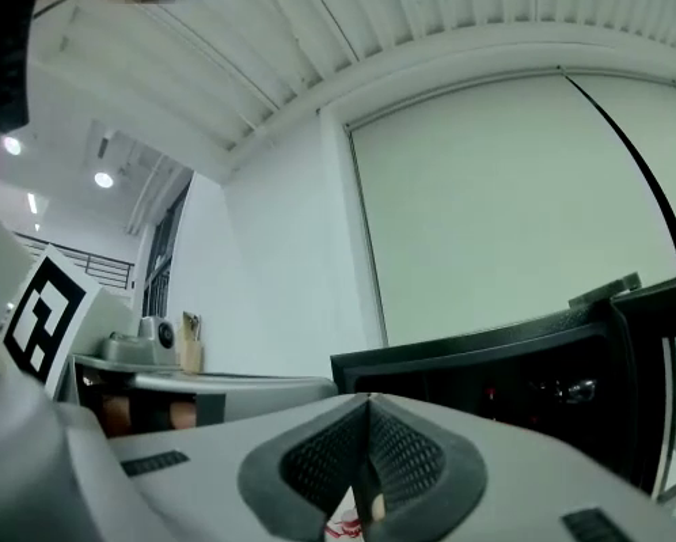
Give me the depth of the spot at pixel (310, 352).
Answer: Looks like 89.8 cm.
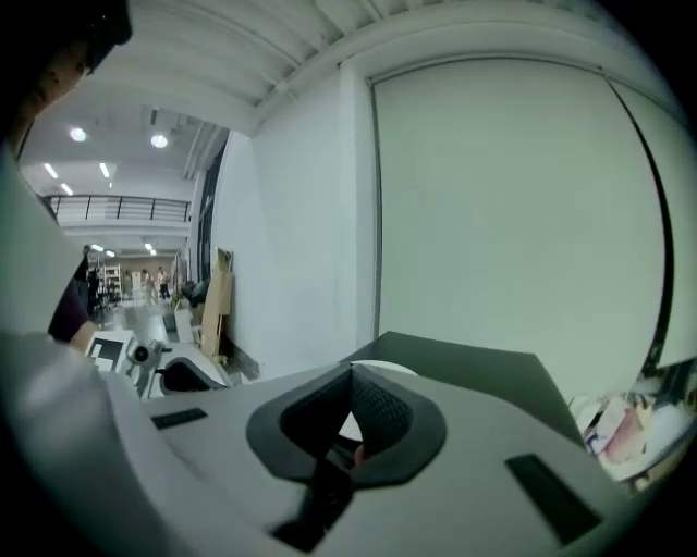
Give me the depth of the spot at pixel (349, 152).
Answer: Looks like 66.4 cm.
